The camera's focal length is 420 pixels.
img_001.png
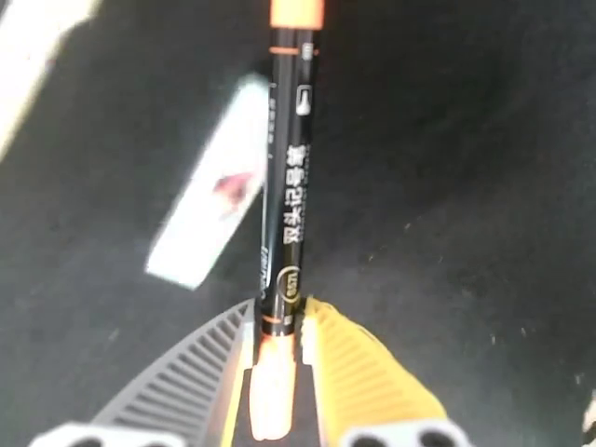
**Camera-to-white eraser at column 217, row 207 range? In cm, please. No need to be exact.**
~15 cm

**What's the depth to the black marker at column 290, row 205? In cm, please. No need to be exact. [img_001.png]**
~11 cm

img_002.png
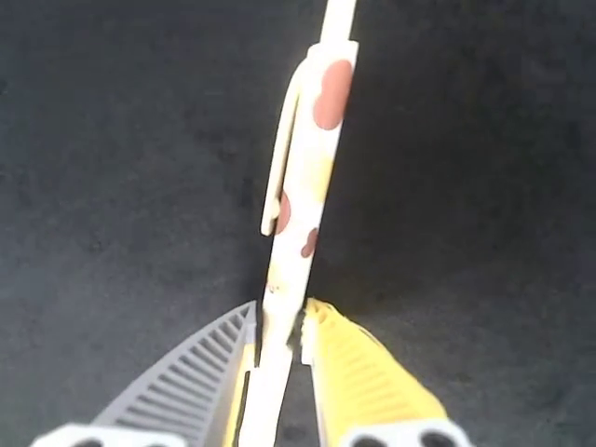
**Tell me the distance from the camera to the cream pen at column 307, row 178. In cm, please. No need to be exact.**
~13 cm

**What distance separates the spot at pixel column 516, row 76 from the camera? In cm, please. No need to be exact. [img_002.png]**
~12 cm

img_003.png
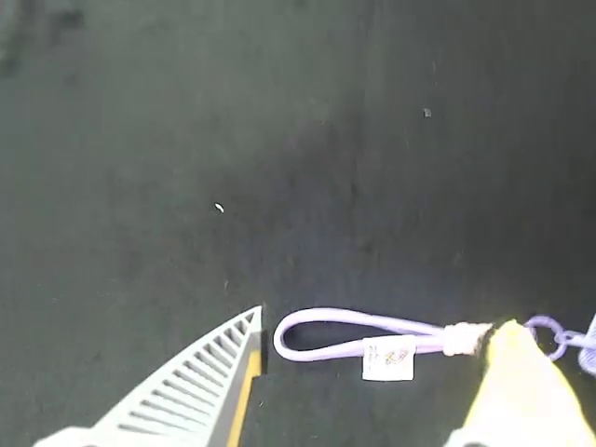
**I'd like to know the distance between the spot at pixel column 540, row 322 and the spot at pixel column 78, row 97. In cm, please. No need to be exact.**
~36 cm

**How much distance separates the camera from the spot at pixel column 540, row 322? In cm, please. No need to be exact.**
~26 cm

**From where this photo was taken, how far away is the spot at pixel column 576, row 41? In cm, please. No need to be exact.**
~26 cm

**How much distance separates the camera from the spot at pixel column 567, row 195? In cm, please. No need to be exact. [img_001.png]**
~15 cm

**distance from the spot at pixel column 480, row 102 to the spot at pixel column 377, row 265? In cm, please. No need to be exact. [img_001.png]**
~7 cm

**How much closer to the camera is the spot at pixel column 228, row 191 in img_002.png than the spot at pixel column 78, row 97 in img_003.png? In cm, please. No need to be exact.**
19 cm

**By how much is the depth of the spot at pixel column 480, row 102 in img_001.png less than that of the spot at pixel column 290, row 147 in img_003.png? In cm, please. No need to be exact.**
15 cm

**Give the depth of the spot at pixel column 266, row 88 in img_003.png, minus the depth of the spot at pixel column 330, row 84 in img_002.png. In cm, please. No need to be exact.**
18 cm

